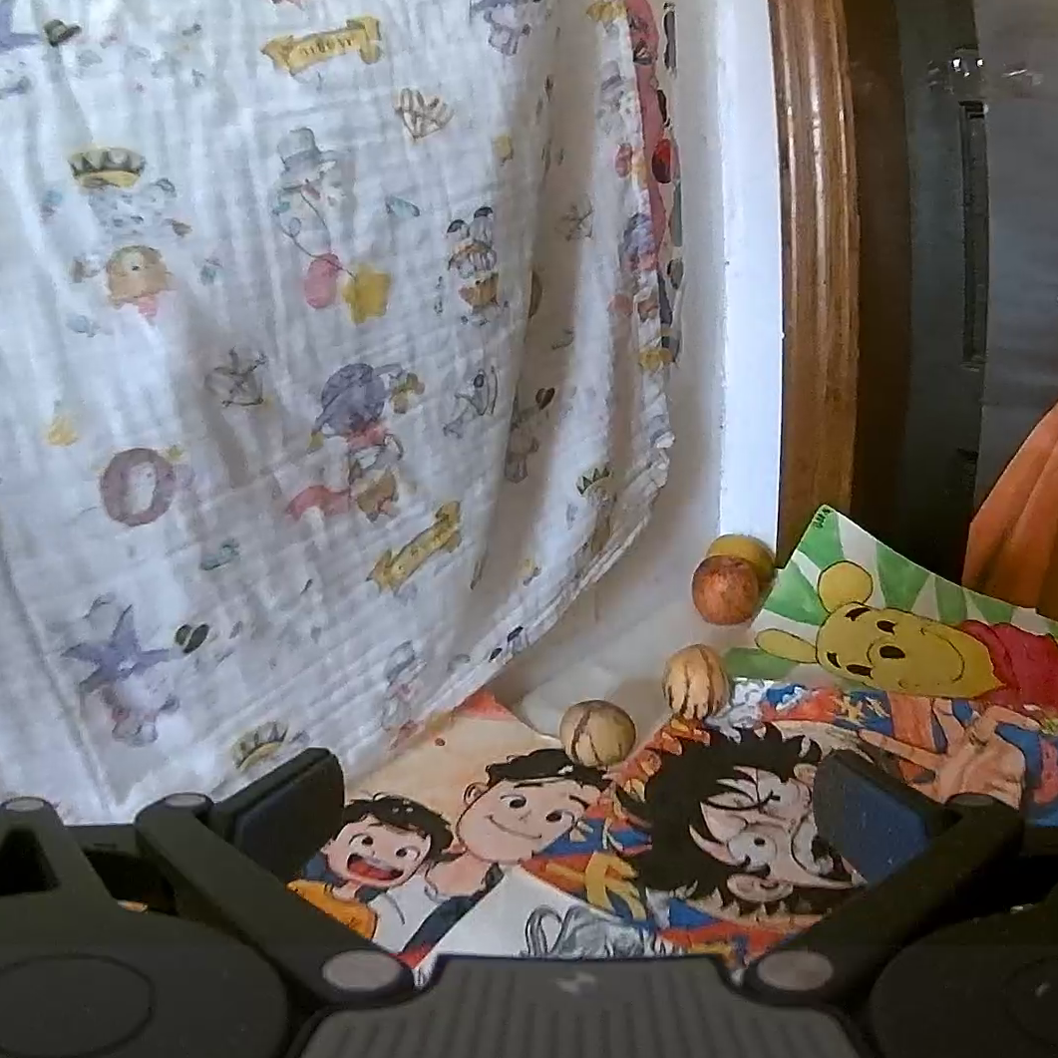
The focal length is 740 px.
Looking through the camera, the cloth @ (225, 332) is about 11.9 inches away.
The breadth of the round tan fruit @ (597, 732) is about 2.0 inches.
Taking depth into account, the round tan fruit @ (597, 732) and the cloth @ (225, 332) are 13.0 inches apart.
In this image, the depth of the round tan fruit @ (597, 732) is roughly 19.0 inches.
